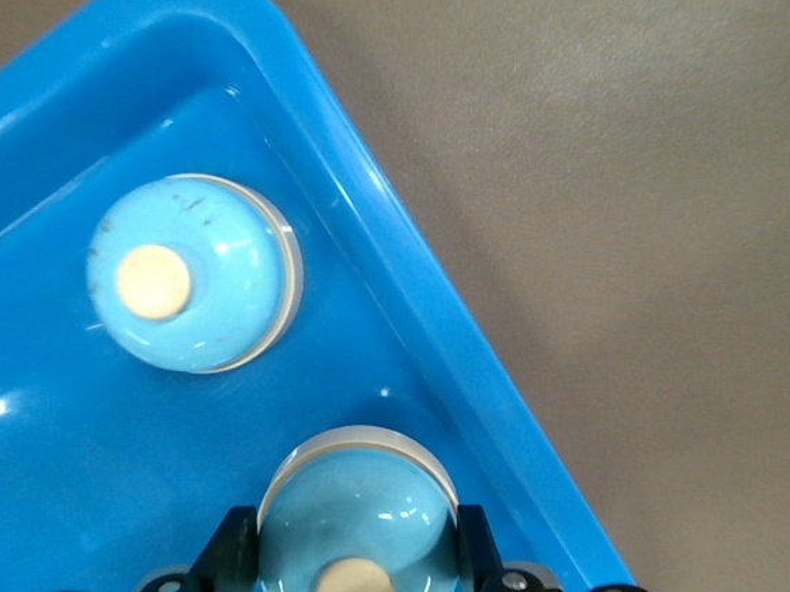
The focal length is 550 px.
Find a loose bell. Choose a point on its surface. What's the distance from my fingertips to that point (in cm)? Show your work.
Where the fingertips would meet: pixel (355, 529), depth ~ 16.4 cm
Loose bell: pixel (193, 290), depth ~ 14.7 cm
Forward = object depth - fingertip depth = 14.7 - 16.4 = -1.7 cm
Right of the fingertips ~ -4.3 cm
Down from the fingertips ~ -7.1 cm
Straight-line distance = sqrt(forward**2 + right**2 + down**2) = sqrt((-1.7)**2 + (-4.3)**2 + (-7.1)**2) = 8.5 cm
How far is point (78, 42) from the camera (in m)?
0.148
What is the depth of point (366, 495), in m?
0.143
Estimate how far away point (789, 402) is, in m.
0.189
